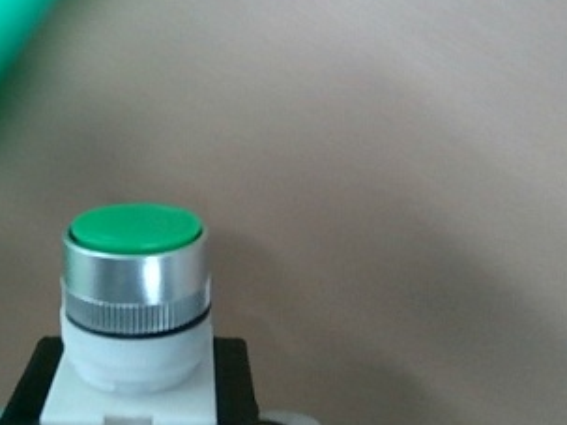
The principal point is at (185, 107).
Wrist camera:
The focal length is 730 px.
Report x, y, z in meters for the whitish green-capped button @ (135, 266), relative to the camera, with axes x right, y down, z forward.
(-0.008, 0.027, 0.122)
